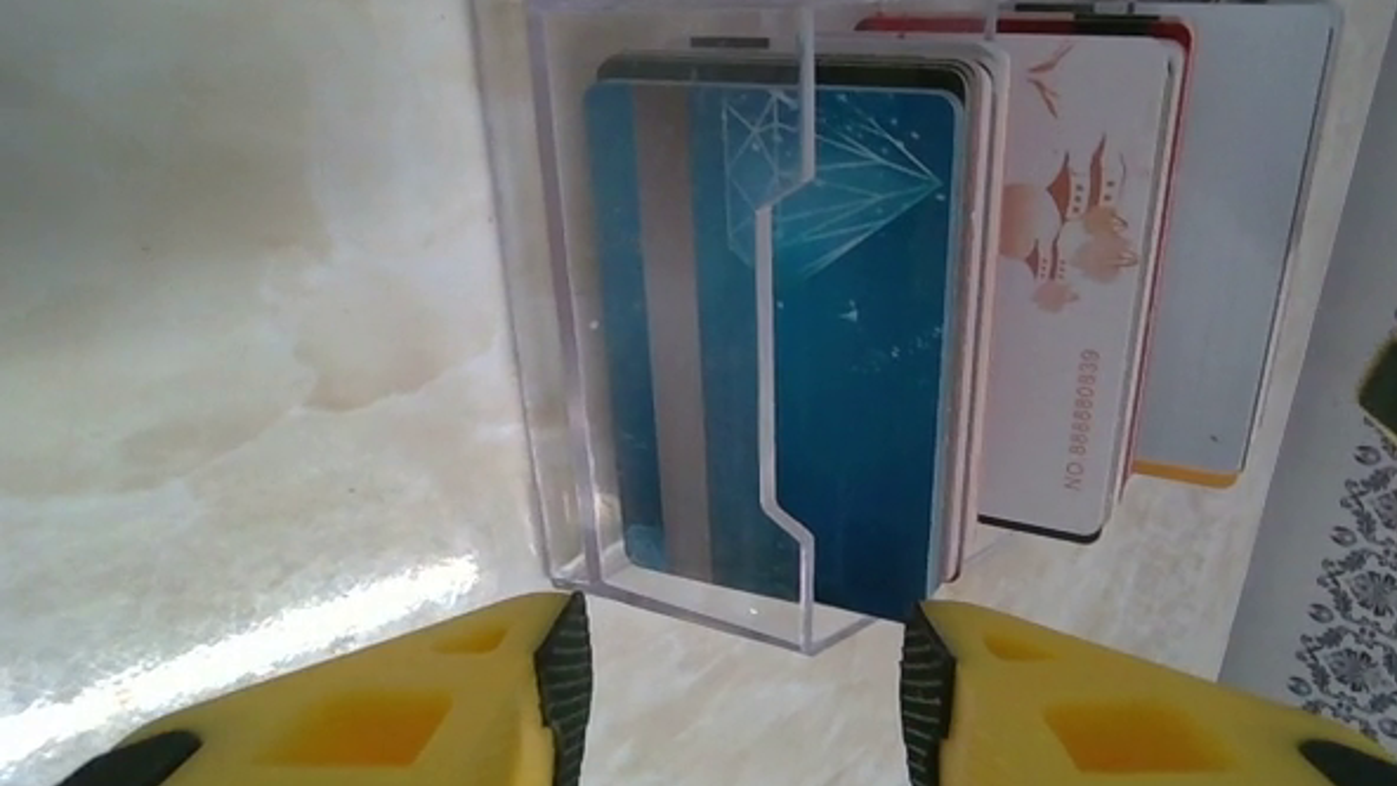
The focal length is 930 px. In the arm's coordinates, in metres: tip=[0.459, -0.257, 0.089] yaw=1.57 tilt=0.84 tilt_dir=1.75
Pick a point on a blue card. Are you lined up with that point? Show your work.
Blue card: at (690, 154)
Going straight down, the gripper lands at: (401, 431)
Error right in the image ≈ 0.034 m
Error up in the image ≈ 0.040 m
Image right, in the arm's axes = (cos(yaw), sin(yaw)) = (cos(1.57), sin(1.57)) = (0.001, 1.000)
Image up, in the arm's axes = (-sin(yaw), cos(yaw)) = (-1.000, 0.001)
Move = error right × image right + error up × image up = 0.034 × (0.001, 1.000) + 0.040 × (-1.000, 0.001) = (-0.040, 0.034) m
Target = tip + move = (0.459, -0.257) + (-0.040, 0.034) = (0.419, -0.223) m
Length of the move = √((-0.040)² + 0.034²) = 0.052 m
Lined up (within 0.02 m)? 0.052 ≥ 0.02, so no
